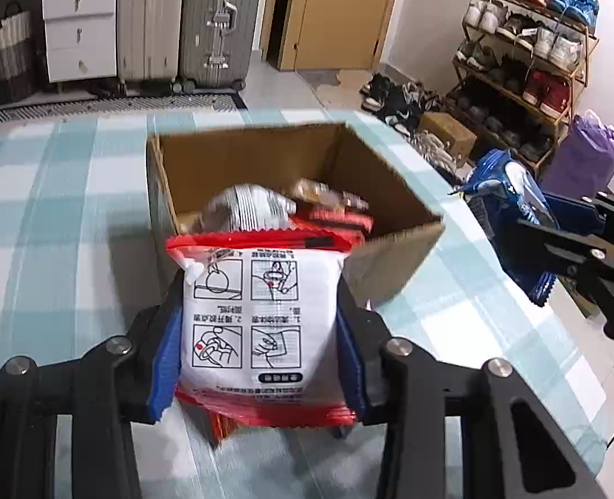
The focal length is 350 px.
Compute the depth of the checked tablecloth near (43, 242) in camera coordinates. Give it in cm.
32 centimetres
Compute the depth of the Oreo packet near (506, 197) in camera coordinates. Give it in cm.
16 centimetres
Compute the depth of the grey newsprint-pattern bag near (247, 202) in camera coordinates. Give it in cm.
26 centimetres
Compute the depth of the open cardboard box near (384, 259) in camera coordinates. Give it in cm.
28 centimetres
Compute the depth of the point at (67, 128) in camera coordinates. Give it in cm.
47 centimetres
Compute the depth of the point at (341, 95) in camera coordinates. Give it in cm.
235 centimetres
